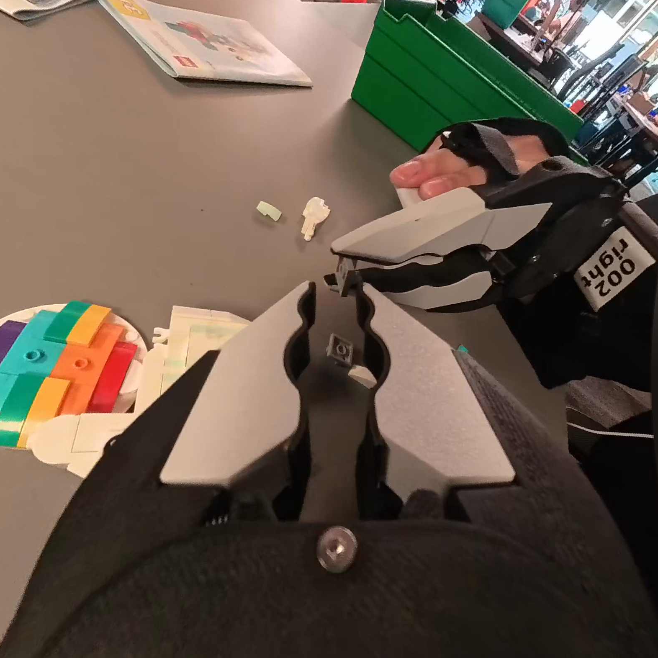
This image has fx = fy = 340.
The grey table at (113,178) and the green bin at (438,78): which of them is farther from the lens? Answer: green bin
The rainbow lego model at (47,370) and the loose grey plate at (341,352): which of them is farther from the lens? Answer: loose grey plate
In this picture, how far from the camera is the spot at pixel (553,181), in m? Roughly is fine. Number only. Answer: 0.14
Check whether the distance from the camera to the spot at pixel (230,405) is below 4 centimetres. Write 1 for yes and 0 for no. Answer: 0
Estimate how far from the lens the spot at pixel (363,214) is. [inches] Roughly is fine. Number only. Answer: 12
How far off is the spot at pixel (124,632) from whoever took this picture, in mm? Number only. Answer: 45
